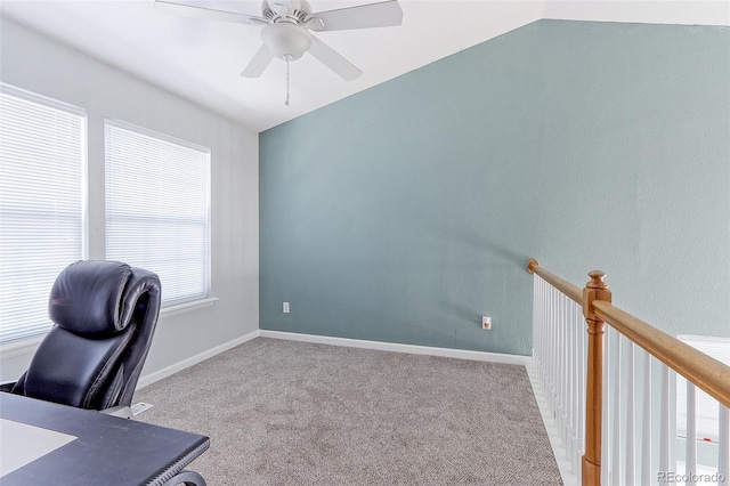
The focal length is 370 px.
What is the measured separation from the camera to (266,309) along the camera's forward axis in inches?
168

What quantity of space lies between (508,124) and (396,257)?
5.32ft

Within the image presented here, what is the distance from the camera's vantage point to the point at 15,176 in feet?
6.89

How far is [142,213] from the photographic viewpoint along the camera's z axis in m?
2.91

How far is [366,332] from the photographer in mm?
3848

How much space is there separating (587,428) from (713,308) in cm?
243

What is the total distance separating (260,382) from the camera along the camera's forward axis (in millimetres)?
2959

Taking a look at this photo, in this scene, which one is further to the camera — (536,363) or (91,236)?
(536,363)

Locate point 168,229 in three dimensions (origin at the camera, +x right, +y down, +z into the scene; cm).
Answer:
(-169, -11, 315)

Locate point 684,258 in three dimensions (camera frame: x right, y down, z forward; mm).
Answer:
(2601, 125, 2986)

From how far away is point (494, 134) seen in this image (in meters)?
3.40

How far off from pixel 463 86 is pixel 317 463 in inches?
129

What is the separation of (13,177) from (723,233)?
4.95 meters

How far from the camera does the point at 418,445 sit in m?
2.11

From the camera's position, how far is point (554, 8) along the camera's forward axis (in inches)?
121

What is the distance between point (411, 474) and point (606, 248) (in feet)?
8.23

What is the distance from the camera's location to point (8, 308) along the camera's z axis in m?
2.12

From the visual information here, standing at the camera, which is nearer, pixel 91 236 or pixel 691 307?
pixel 91 236

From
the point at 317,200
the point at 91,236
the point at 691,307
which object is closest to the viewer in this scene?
the point at 91,236

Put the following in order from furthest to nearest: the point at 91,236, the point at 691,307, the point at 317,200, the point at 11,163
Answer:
the point at 317,200, the point at 691,307, the point at 91,236, the point at 11,163

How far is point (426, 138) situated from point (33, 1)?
2881mm

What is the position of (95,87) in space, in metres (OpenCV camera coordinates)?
(-1.85, -1.07, 2.52)

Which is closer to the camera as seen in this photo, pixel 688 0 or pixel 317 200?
pixel 688 0
